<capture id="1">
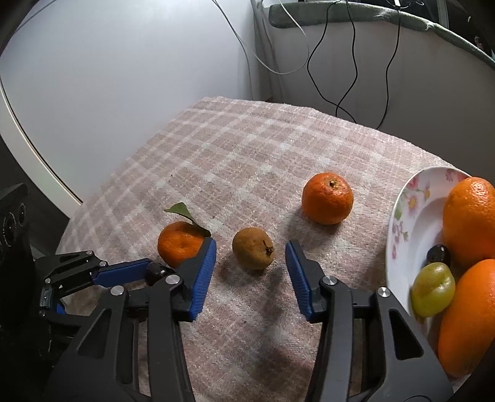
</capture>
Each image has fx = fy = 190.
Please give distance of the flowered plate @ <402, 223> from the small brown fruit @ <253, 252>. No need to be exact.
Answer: 4 inches
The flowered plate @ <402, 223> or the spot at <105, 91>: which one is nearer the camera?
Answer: The flowered plate @ <402, 223>
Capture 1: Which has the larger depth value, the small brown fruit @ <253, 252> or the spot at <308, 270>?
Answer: The small brown fruit @ <253, 252>
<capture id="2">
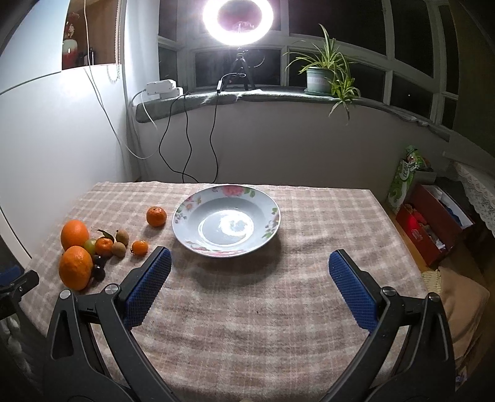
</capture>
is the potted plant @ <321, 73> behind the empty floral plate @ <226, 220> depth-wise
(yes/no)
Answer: Yes
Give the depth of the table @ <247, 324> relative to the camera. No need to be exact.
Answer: 7 inches
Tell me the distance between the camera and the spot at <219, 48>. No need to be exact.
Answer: 42 inches
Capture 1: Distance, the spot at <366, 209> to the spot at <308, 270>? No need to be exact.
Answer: 4 inches
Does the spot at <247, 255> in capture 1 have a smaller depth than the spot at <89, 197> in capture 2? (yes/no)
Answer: Yes
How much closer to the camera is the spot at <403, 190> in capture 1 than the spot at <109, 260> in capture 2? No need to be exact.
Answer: 6 inches
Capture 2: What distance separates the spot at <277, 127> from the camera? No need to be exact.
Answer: 25 inches
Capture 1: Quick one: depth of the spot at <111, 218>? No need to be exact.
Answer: 8 inches
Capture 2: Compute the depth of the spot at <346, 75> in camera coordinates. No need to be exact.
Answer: 19 inches
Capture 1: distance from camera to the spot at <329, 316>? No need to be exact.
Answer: 2 inches
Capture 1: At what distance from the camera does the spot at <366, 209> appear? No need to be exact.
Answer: 5 inches
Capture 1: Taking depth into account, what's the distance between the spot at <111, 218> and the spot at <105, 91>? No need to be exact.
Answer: 9 inches
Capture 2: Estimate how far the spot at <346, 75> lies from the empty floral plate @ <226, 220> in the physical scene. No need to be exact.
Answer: 23 inches
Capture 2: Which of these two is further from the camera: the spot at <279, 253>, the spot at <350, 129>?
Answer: The spot at <350, 129>
